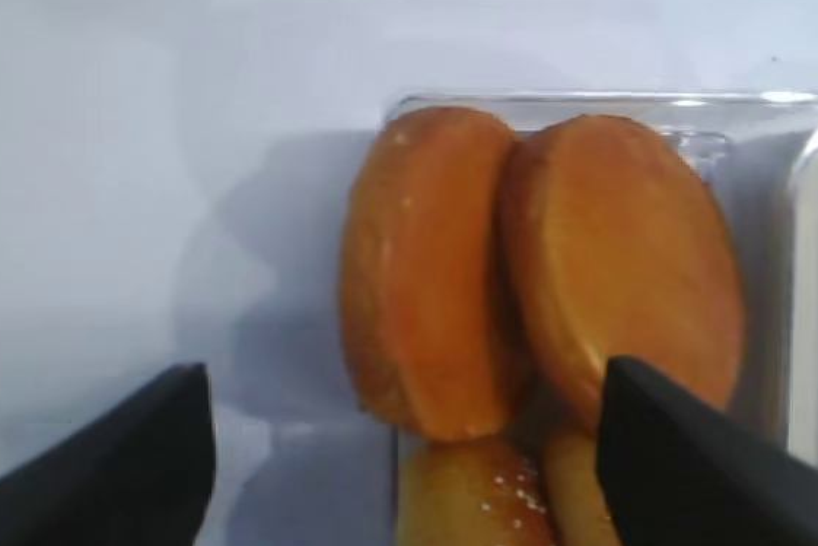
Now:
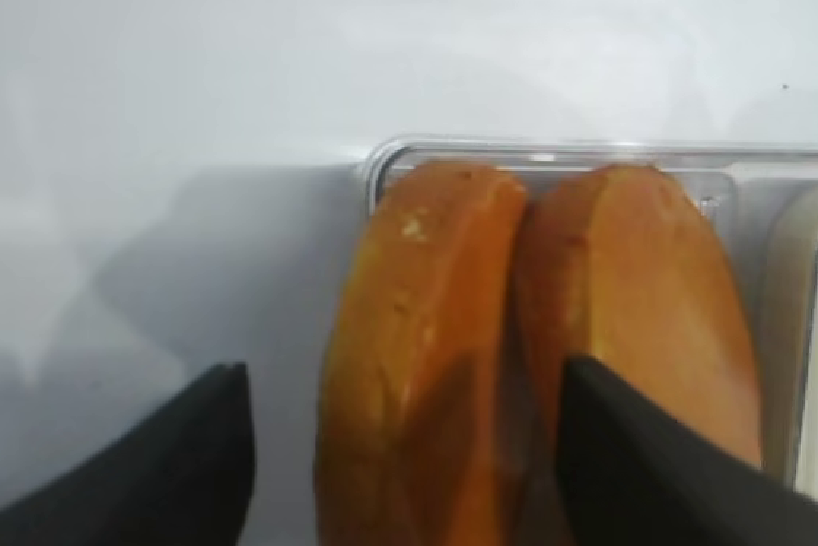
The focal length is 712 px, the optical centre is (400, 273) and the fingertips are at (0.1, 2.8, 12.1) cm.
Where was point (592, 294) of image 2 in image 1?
[549, 196]
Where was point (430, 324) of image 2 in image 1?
[408, 195]
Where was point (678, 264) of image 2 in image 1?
[651, 192]
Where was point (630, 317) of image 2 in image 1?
[588, 219]
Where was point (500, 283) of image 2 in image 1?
[486, 195]
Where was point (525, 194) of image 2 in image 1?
[511, 135]
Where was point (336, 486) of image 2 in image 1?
[346, 306]
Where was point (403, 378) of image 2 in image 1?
[385, 229]
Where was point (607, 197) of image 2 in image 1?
[572, 132]
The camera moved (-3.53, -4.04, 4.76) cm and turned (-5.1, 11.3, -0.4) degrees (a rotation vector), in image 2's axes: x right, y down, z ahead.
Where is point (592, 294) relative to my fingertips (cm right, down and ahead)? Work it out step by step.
In image 1: (549, 196)
Lens distortion: small
Without the rotation = (549, 196) rotated by (5.1, -11.3, 0.4) degrees = (408, 134)
Shift in x = 408 - 592 = -184 px
Pixels from centre = 408 - 400 = 8 px
Depth = (focal length · move right - pixels from centre · move ahead) / shift = (712 · (-3.53) - 8 · 4.76) / (-184) = (-2513.36 - 38.08) / (-184) = -2551.44 / (-184) = 13.9 cm
Right of the camera = (x - centre x) · depth / focal length = (592 - 400) · 13.9 / 712 = 3.7 cm
Down from the camera = (y - centre y) · depth / focal length = (294 - 273) · 13.9 / 712 = 0.4 cm
Offset = (right, down, depth) - fingertips = (3.7, 0.4, 13.9) - (0.1, 2.8, 12.1) = (3.6, -2.4, 1.8) cm
Is that point where the fingertips would close? no
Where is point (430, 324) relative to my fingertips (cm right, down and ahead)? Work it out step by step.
In image 1: (408, 195)
Lens distortion: small
Without the rotation = (408, 195) rotated by (5.1, -11.3, 0.4) degrees = (266, 127)
Shift in y = 127 - 324 = -197 px
Pixels from centre = 127 - 273 = -146 px
Depth = (focal length · move down - pixels from centre · move ahead) / shift = (712 · (-4.04) - (-146) · 4.76) / (-197) = (-2876.48 - (-694.96)) / (-197) = -2181.52 / (-197) = 11.1 cm
Right of the camera = (x - centre x) · depth / focal length = (430 - 400) · 11.1 / 712 = 0.5 cm
Down from the camera = (y - centre y) · depth / focal length = (324 - 273) · 11.1 / 712 = 0.8 cm
Offset = (right, down, depth) - fingertips = (0.5, 0.8, 11.1) - (0.1, 2.8, 12.1) = (0.4, -2.0, -1.0) cm
Is that point where the fingertips would close? no
